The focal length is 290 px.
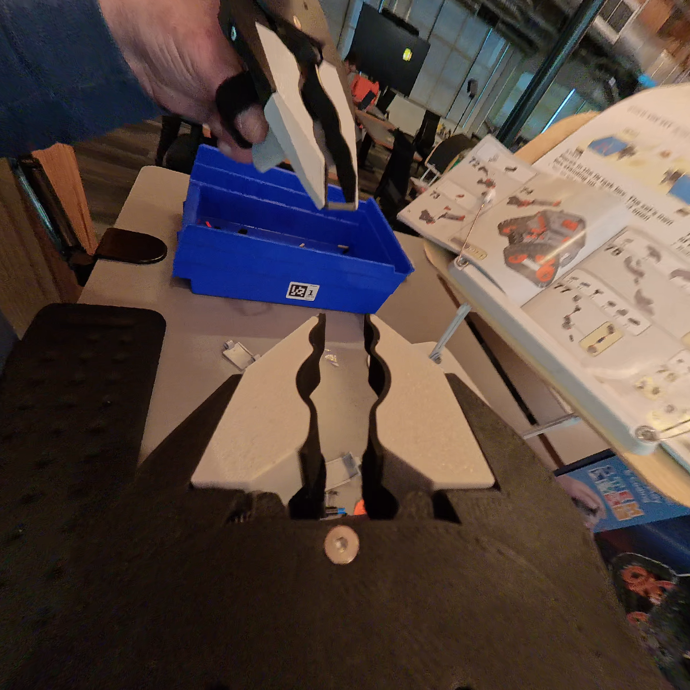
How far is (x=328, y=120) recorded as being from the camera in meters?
0.21

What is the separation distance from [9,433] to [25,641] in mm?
124

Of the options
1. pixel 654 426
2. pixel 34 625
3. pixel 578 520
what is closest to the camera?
pixel 578 520

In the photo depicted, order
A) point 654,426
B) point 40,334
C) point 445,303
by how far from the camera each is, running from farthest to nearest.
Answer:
point 445,303
point 40,334
point 654,426

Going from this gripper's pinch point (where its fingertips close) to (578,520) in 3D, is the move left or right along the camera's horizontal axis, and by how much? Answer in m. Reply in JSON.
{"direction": "right", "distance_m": 0.045}

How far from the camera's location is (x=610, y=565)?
28.9 cm

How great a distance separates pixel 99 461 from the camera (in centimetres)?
20.7

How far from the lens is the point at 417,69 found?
15.532 ft

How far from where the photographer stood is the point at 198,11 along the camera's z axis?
0.19m

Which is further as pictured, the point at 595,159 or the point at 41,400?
the point at 595,159

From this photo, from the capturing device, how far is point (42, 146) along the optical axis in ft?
0.83

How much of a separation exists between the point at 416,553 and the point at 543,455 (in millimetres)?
469

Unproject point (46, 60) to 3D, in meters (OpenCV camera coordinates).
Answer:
(-0.212, -0.202, 0.206)

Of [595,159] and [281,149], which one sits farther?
[595,159]

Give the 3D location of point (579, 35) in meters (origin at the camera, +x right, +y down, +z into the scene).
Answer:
(0.566, -0.749, 0.700)

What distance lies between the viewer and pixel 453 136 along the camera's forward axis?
9.031ft

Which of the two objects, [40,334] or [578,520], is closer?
[578,520]

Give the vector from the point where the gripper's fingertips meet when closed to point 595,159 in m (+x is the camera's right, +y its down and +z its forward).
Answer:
(0.245, -0.167, 0.132)

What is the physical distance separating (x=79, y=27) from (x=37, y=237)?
441 millimetres

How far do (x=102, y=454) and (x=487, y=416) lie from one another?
259 mm

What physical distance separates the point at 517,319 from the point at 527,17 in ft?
23.35

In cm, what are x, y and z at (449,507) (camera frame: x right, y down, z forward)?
(2.2, 3.4, 6.0)

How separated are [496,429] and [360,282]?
0.34 metres

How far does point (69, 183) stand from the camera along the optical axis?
52.5cm

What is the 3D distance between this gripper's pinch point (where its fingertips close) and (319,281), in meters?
0.24

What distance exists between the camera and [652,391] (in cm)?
21.7

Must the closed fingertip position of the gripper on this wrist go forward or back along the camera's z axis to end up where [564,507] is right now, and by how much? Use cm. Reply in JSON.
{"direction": "back", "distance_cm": 9.3}
